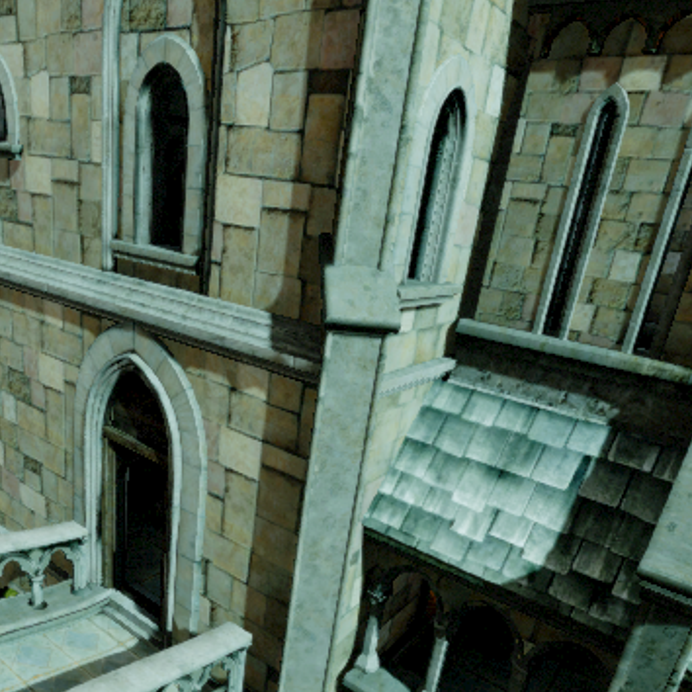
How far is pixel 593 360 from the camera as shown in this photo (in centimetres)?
718

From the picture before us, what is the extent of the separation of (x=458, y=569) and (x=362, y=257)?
358 cm

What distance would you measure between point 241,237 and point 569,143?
3.63m

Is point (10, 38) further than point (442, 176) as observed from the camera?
Yes

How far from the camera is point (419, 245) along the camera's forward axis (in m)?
7.42

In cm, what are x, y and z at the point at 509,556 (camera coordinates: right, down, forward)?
(174, 228, 666)

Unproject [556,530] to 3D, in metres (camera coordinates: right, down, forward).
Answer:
(2.21, 1.99, 6.66)

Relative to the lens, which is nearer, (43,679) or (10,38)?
(43,679)

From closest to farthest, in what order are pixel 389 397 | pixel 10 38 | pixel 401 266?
pixel 401 266
pixel 389 397
pixel 10 38

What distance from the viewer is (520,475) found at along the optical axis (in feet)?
23.4

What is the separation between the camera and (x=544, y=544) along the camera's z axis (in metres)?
6.62

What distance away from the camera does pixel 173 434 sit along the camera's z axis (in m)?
7.14

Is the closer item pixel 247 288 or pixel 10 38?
pixel 247 288

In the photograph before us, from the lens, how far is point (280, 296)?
6490 mm

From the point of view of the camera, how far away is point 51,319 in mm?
8412

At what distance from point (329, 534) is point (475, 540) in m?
1.75

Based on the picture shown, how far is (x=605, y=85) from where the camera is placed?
23.5 ft

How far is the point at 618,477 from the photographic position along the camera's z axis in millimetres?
6789

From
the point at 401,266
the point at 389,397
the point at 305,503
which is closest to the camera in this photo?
the point at 305,503

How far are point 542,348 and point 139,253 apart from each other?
480cm

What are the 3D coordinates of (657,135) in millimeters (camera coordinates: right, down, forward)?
(3007, -1971, 6926)

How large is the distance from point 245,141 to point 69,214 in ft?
10.3

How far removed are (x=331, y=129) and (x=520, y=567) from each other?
4.72m
